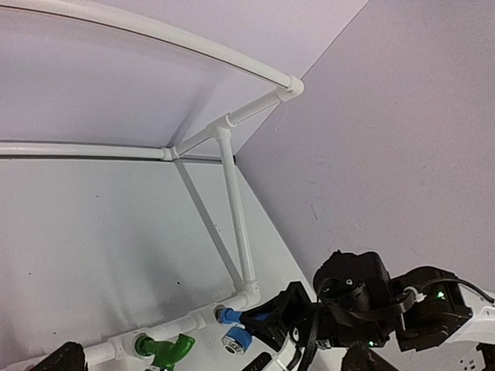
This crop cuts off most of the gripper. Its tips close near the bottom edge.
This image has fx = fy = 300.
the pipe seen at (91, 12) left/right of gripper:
Left
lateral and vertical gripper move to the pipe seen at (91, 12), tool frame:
Left: 124 mm, up: 158 mm
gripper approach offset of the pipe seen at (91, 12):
233 mm
